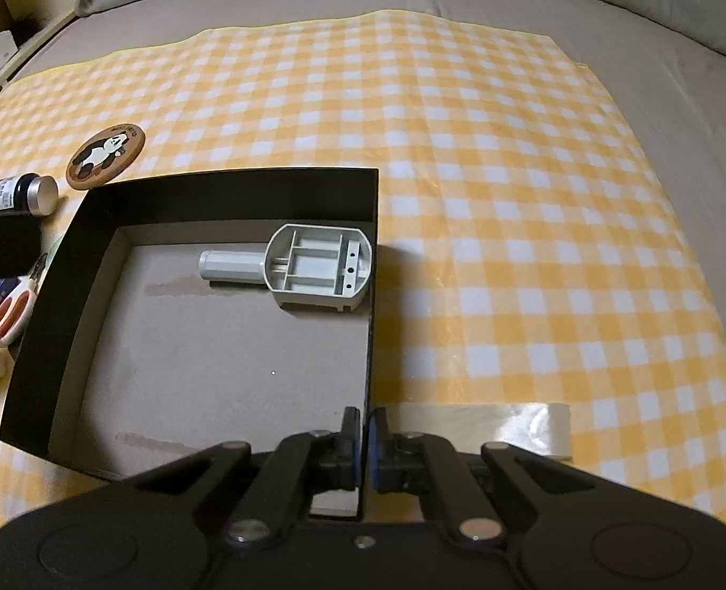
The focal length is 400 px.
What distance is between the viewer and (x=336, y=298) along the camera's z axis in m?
0.221

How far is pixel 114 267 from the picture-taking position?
24.9 cm

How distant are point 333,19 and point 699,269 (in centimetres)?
53.6

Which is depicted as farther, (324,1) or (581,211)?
(324,1)

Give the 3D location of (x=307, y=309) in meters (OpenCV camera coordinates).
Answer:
(-0.033, 0.009, 0.238)

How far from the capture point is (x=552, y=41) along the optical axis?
447 mm

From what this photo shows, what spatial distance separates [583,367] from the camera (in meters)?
0.218

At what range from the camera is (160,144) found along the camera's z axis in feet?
1.122

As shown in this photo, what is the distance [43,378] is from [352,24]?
1.694ft

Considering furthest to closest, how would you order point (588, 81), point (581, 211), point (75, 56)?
point (75, 56) > point (588, 81) > point (581, 211)

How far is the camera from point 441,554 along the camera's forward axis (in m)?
0.048

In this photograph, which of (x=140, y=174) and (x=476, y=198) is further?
(x=140, y=174)

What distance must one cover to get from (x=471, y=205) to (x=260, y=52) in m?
0.349

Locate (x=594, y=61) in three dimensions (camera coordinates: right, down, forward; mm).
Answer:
(332, -347, 429)

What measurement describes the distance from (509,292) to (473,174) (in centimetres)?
10.8

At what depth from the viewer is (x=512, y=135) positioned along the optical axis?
32.5 cm

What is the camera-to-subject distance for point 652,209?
0.286 m

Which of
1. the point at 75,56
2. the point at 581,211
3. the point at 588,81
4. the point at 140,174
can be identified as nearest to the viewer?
the point at 581,211

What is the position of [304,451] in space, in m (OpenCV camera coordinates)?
(-0.013, 0.034, 0.081)

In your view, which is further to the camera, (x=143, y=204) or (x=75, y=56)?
(x=75, y=56)

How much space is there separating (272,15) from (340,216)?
0.480m

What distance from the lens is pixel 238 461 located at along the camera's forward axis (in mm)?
74
